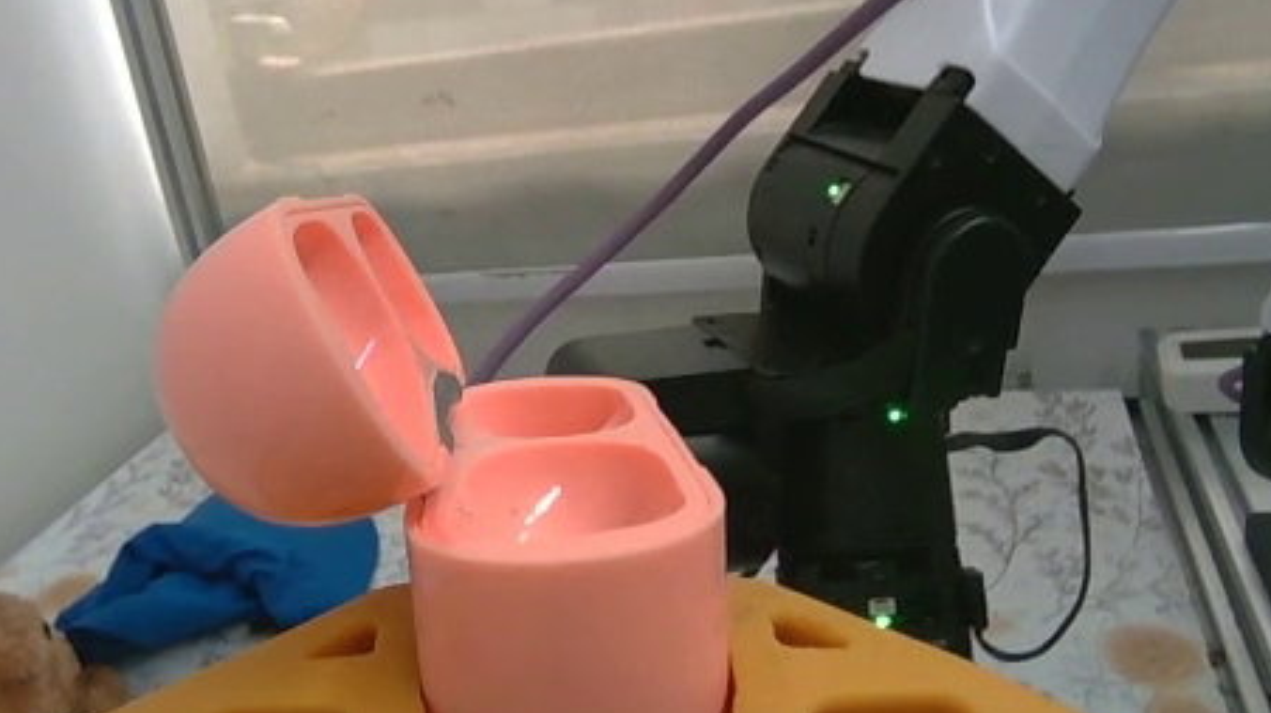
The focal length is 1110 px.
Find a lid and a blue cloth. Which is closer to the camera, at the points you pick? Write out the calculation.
Lid: pixel (308, 362), depth ≈ 6.6 cm
Blue cloth: pixel (215, 570), depth ≈ 61.1 cm
Depths: 6.6 < 61.1
Closer: lid
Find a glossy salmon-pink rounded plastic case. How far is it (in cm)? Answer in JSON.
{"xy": [565, 522], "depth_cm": 7.3}
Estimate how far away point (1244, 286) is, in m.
0.770
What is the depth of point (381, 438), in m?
0.068
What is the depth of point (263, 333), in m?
0.067
